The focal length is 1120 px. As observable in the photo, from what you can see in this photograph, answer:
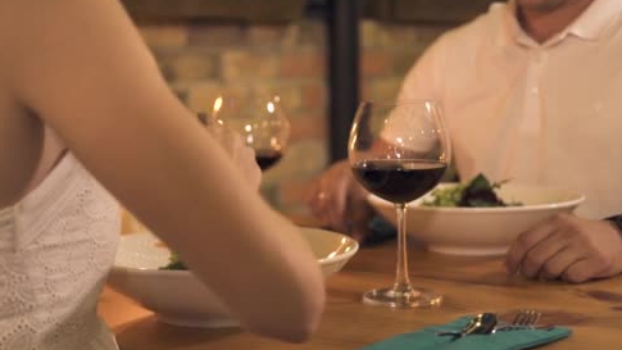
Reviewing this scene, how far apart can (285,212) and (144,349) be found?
2.30m

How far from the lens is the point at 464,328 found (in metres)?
1.19

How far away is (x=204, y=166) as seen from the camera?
0.86 metres

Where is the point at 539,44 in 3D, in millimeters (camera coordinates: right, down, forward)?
(461, -264, 2252)

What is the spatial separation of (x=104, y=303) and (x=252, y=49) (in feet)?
6.38

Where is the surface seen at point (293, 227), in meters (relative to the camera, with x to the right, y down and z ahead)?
(-0.02, 0.04, 0.95)

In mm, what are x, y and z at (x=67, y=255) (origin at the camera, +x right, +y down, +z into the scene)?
(-232, 77, 1064)

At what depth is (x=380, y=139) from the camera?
4.56 ft

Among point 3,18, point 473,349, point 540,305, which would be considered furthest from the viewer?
point 540,305

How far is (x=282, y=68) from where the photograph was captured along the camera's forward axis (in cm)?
348

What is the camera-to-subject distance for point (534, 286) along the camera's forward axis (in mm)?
1468

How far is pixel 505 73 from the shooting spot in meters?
2.31

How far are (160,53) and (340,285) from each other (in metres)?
1.67

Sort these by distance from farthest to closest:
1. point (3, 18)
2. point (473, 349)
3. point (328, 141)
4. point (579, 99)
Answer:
point (328, 141) → point (579, 99) → point (473, 349) → point (3, 18)

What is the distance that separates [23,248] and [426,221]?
79 cm

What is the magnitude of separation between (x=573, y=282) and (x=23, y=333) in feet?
2.46

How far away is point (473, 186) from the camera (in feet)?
5.68

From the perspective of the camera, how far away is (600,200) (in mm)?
2178

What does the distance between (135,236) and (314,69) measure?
6.92ft

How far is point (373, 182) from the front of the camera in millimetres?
1434

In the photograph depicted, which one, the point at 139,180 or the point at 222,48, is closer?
the point at 139,180

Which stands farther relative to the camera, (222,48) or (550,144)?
(222,48)
